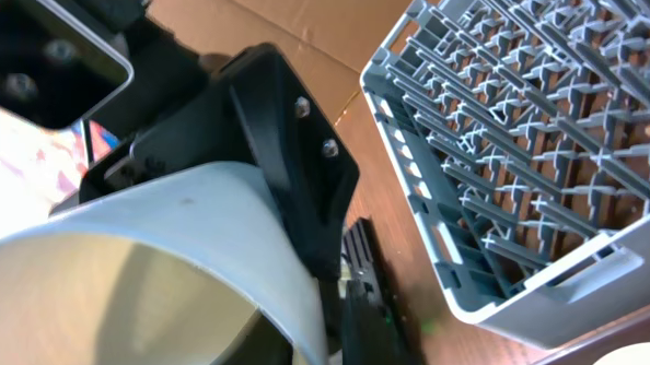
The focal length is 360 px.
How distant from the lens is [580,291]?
0.900 feet

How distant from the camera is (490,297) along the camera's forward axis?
35.4cm

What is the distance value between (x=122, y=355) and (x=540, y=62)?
508 mm

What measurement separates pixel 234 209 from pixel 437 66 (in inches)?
20.75

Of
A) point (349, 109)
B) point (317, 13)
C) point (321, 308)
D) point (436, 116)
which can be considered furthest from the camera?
point (349, 109)

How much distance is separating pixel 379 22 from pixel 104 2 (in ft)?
2.468

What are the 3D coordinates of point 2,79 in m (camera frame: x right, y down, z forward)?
(-0.103, -0.033, 0.109)

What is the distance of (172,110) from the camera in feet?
0.455

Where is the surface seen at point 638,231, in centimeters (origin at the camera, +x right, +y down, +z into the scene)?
(19.8, 3.1, 22.9)

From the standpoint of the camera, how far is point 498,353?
366 millimetres

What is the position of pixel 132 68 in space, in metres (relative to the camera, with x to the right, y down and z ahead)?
(-0.073, -0.044, 0.132)

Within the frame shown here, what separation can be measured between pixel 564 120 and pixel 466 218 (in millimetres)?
166

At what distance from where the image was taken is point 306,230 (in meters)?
0.091

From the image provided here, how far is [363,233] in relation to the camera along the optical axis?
2.012ft

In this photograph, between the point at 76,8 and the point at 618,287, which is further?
the point at 618,287

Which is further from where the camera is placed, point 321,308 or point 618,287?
point 618,287

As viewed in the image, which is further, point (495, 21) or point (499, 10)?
point (495, 21)

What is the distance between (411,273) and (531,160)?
21.6 cm

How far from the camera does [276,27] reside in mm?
803

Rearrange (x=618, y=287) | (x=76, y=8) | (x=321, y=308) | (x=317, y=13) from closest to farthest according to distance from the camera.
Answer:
(x=321, y=308), (x=76, y=8), (x=618, y=287), (x=317, y=13)

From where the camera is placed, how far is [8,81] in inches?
4.31

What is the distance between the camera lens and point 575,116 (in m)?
0.370

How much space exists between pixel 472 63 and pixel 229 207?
21.04 inches
